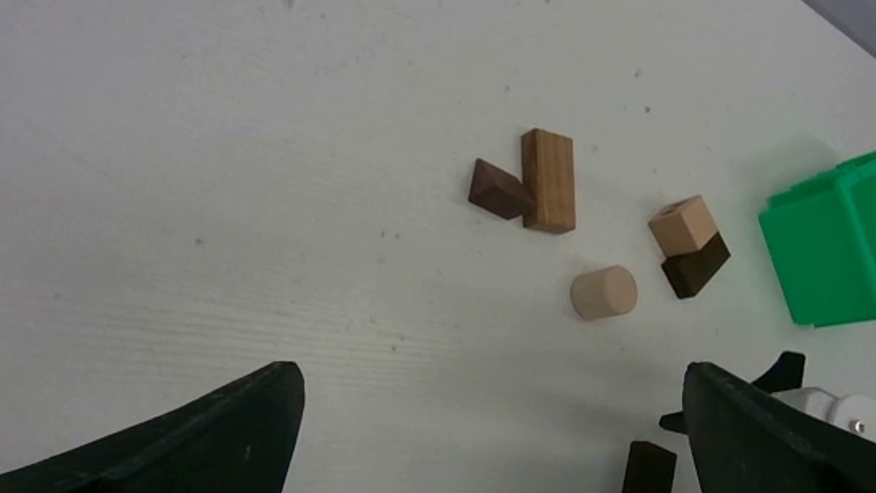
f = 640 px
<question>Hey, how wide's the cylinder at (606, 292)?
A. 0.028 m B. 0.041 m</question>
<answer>A</answer>
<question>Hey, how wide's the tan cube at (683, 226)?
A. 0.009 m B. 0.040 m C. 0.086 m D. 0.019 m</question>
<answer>B</answer>
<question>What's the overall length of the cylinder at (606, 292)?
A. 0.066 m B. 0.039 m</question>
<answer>B</answer>
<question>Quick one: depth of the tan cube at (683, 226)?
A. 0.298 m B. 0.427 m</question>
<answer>B</answer>
